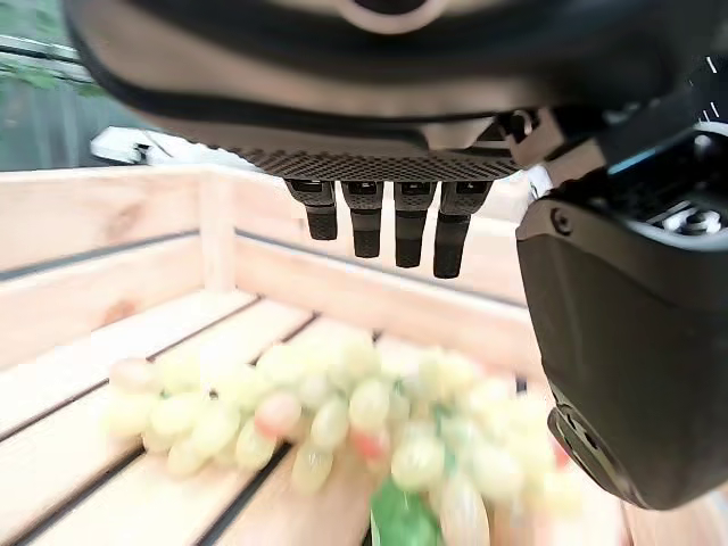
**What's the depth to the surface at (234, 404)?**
Roughly 19.7 centimetres

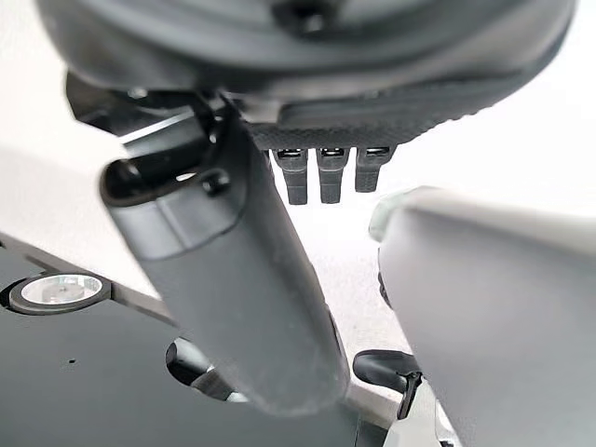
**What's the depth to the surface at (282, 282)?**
Roughly 6.5 centimetres

